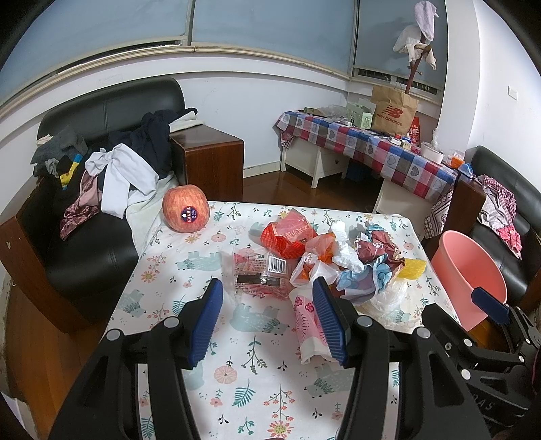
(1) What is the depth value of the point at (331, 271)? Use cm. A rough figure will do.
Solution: 22
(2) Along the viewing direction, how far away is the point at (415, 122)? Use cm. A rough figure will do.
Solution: 122
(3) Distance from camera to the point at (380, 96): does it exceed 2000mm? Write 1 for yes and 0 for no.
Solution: 0
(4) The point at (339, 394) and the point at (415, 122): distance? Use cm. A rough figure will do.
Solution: 187
